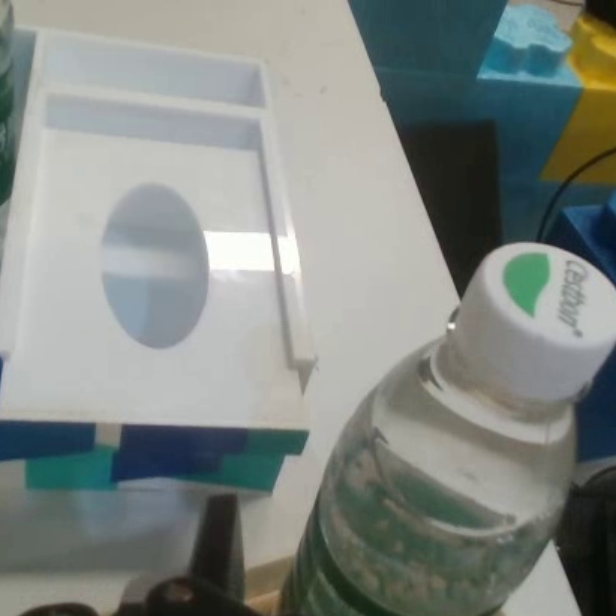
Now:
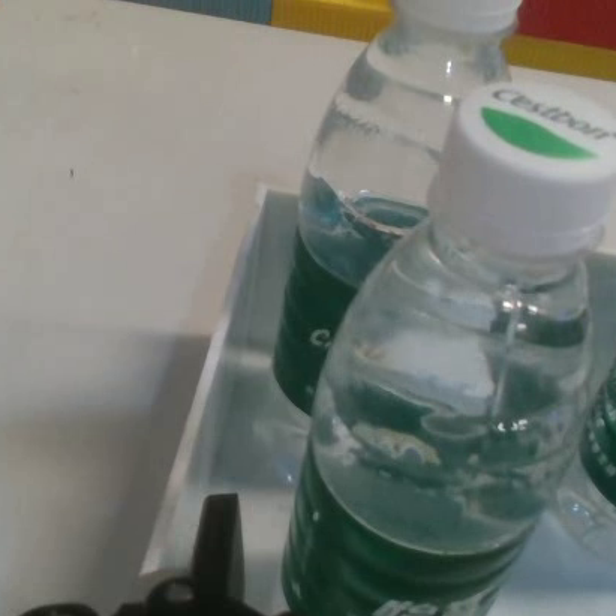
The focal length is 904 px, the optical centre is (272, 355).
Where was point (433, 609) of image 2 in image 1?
out of view
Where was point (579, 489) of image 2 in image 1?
out of view
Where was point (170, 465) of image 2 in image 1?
out of view
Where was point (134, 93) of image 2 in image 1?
out of view
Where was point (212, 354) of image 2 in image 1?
out of view
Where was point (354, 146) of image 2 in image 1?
out of view
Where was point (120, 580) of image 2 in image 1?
out of view
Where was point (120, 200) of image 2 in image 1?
out of view
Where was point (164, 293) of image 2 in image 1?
out of view
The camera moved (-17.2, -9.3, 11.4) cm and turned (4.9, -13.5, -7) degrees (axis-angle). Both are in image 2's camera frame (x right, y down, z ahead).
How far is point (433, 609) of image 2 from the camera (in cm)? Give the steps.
Match in image 1: out of view, so can't triangulate
Depth by eye ≈ 22.1 cm
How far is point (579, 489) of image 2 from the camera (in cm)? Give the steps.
Match in image 1: out of view, so can't triangulate
Depth by eye ≈ 31.3 cm
